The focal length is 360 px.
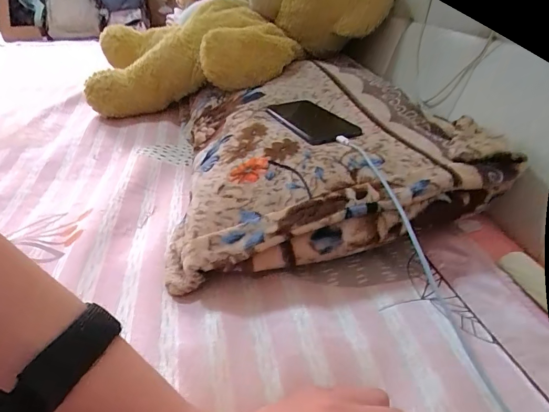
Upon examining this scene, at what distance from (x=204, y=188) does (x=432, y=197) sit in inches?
9.49

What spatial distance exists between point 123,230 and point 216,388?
22.8 cm

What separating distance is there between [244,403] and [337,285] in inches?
5.41

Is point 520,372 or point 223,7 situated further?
point 223,7

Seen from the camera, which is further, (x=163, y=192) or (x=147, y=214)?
(x=163, y=192)

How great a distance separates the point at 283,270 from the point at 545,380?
0.727 ft

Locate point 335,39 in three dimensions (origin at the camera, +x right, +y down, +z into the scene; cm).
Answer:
(12.6, -34.0, 73.2)

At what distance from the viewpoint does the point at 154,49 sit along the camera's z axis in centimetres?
69.3

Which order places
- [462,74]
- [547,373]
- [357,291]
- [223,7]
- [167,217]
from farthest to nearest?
[223,7]
[462,74]
[167,217]
[357,291]
[547,373]

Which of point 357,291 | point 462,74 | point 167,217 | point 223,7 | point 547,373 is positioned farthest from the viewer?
point 223,7

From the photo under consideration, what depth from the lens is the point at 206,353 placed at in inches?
11.86

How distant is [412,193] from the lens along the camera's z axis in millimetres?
348

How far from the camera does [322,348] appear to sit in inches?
11.65

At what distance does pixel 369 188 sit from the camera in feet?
1.145

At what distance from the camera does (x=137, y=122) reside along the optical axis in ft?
2.382

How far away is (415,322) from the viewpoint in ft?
1.007

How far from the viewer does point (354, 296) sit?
335mm

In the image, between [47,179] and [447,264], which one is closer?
[447,264]

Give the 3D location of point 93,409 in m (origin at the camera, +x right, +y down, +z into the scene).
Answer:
(-0.087, 0.098, 0.172)

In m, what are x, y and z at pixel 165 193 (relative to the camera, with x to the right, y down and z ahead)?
(-0.156, -0.018, 0.513)

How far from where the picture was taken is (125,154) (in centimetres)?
60.7

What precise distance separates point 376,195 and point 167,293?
22.3 centimetres
